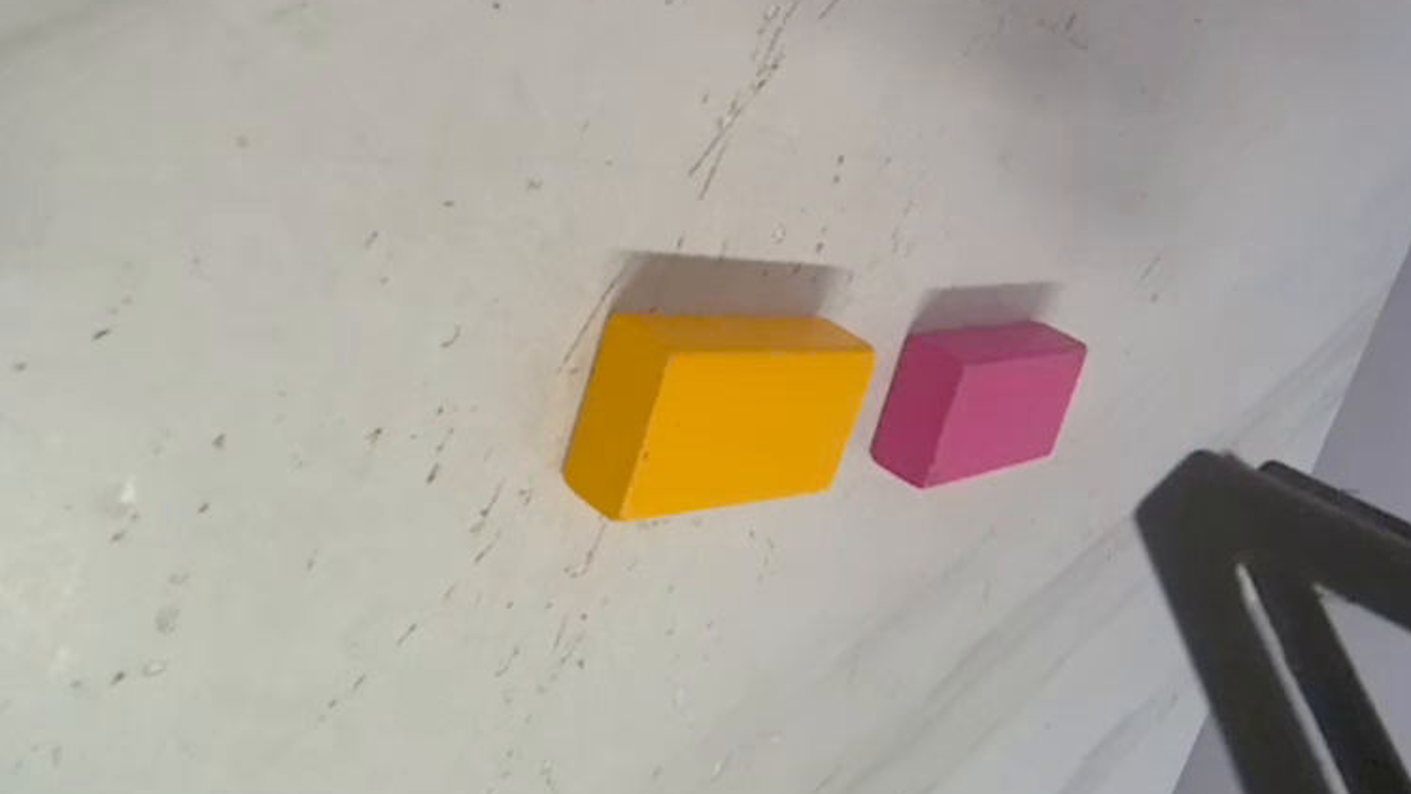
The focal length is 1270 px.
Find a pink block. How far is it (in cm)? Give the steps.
Location: (981, 384)
Endpoints: (971, 327), (984, 472)
Span in pixels = sqrt((984 - 971)**2 + (472 - 327)**2) = 146 px
Physical span ~ 3.3 cm
Depth = focal length * physical span / span in pixels = 1270 * 3.3 / 146 = 28.7 cm
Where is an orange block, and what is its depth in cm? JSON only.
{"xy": [716, 399], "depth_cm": 21.2}
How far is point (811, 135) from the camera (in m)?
0.230
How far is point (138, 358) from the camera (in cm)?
15.4
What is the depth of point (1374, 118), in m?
0.456
